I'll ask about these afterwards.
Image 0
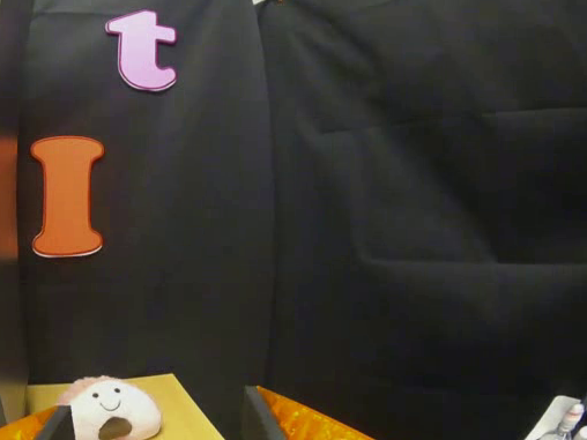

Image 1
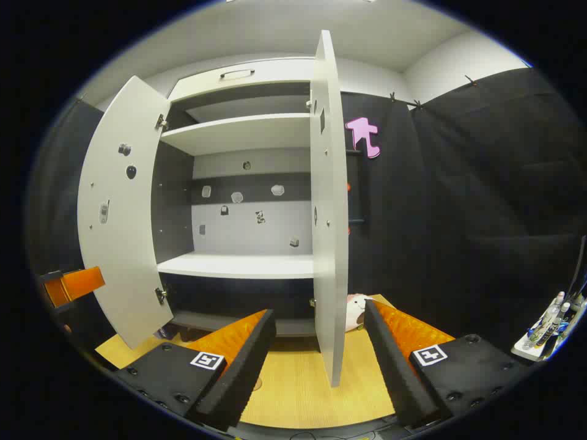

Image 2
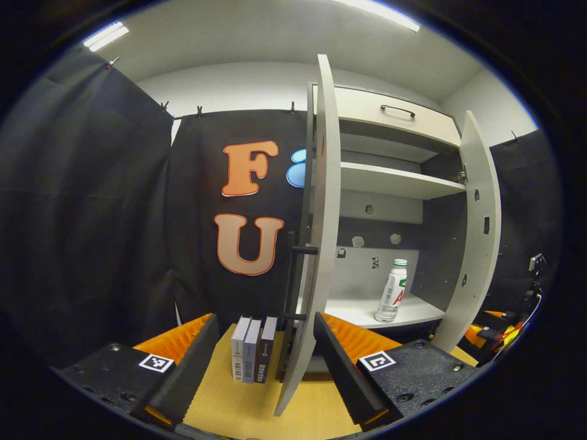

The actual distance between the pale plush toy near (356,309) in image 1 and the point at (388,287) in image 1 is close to 0.404 meters.
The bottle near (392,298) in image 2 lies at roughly 0.440 meters from the camera.
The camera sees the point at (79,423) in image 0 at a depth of 0.452 meters.
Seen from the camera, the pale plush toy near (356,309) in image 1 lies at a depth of 0.632 meters.
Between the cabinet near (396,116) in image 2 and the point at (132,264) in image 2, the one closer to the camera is the cabinet near (396,116) in image 2.
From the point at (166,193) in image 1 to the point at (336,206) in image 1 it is 0.581 meters.
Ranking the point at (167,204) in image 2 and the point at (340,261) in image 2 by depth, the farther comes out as the point at (167,204) in image 2.
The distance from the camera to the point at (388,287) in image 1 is 0.919 meters.
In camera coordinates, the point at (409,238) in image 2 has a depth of 0.703 meters.
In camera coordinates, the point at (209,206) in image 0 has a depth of 0.913 meters.
